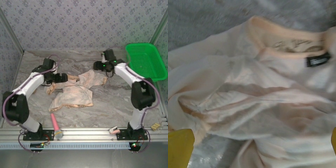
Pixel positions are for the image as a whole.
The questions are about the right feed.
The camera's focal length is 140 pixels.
Compute the x-y correction (gripper frame, no approach) needed to point the gripper at the dark neck label near (317, 59). Give it in centimeters. Use a full sentence.
Before approaching the dark neck label near (317, 59), the arm must first move 9 cm right and 1 cm up.
camera to the dark neck label near (317, 59) distance pls
Give it in centimeters. Use a full sentence.
From the look of it, the dark neck label near (317, 59) is 22 cm from the camera.
